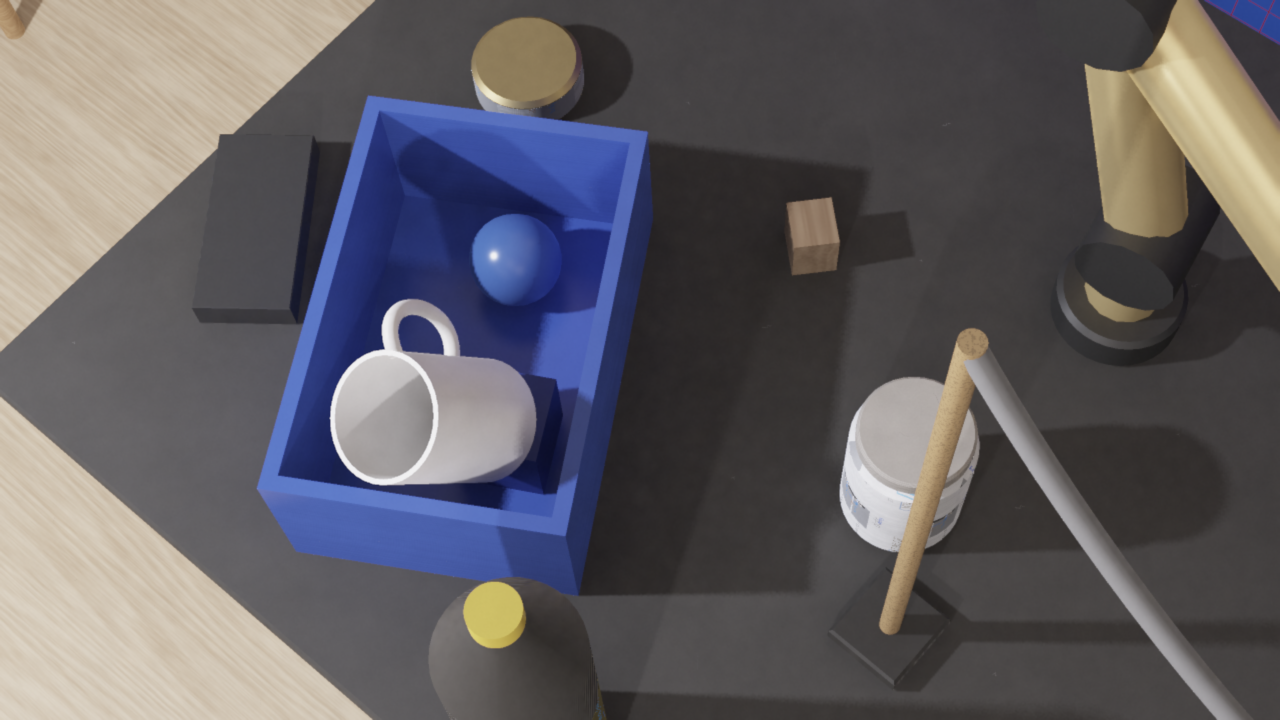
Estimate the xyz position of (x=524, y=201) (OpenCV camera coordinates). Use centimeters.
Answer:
(-8.6, -11.8, 135.5)

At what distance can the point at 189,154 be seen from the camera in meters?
2.406

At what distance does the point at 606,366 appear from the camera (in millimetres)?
1215

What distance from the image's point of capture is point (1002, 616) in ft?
4.015

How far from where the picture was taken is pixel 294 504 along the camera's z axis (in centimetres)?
117.0

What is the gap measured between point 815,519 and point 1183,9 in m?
0.434

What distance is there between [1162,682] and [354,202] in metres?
0.630

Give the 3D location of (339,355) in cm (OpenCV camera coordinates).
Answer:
(-20.9, -0.3, 126.1)

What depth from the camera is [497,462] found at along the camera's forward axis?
3.827ft

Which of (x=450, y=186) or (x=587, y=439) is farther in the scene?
(x=450, y=186)

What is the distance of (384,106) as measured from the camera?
127.5 cm

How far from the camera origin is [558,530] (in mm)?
1134

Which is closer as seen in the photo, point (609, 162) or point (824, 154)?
point (609, 162)

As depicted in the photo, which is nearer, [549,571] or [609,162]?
[549,571]

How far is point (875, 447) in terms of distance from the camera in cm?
115.1

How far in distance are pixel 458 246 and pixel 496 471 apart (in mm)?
244

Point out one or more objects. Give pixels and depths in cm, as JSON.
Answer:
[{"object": "can", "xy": [528, 69], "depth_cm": 138.5}, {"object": "bottle", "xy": [514, 655], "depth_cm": 93.3}]

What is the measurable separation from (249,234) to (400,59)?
0.199 m
